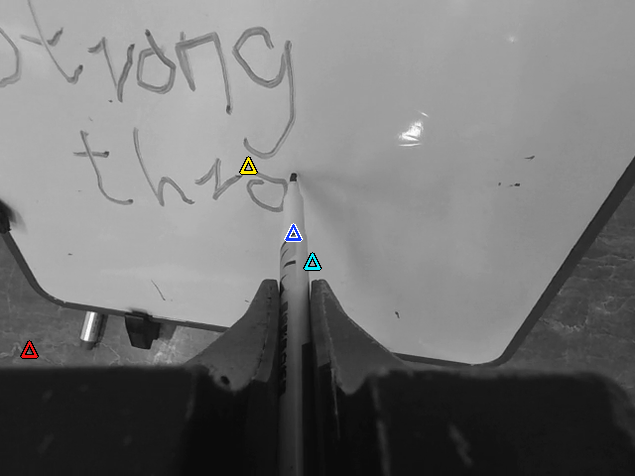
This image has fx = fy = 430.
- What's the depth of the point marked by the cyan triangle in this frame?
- 221 millimetres
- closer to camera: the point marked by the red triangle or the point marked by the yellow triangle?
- The point marked by the yellow triangle
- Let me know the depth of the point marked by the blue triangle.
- 158 millimetres
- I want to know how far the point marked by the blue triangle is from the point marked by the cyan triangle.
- 64 millimetres
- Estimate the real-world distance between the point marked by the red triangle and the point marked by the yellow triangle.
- 243 millimetres
